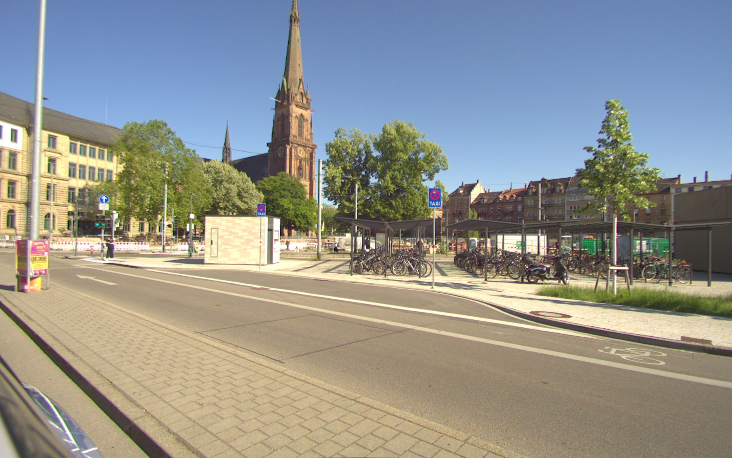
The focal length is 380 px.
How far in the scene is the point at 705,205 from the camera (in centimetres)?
2159

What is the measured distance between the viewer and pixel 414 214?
5796 centimetres

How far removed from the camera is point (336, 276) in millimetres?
16535

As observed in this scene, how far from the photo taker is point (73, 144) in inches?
2720

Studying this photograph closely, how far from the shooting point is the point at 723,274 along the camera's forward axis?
1973cm

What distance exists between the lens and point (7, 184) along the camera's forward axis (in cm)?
6016

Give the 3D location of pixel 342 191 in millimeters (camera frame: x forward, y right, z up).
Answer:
(61919, -2890, 5796)

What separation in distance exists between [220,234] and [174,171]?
45.8 metres

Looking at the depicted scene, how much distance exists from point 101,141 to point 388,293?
83.9 m

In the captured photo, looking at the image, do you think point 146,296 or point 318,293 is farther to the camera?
point 318,293

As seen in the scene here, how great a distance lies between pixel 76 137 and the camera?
68478 mm

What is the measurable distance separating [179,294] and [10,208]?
71.2 m

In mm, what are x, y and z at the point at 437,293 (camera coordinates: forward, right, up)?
(11108, 2269, -1874)

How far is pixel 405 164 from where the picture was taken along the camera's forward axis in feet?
214

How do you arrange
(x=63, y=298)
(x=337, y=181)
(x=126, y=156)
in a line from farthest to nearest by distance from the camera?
(x=126, y=156) > (x=337, y=181) > (x=63, y=298)

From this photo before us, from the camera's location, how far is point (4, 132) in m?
59.8

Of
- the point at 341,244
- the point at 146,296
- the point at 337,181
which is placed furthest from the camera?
the point at 337,181

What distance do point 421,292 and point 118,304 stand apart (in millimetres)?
7882

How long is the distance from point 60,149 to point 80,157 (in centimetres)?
428

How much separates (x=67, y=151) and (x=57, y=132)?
3.53 m

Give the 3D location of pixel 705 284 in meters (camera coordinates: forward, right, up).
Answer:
(15.94, 14.45, -2.30)

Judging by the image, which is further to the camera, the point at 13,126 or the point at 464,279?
the point at 13,126

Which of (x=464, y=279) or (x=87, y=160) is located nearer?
(x=464, y=279)
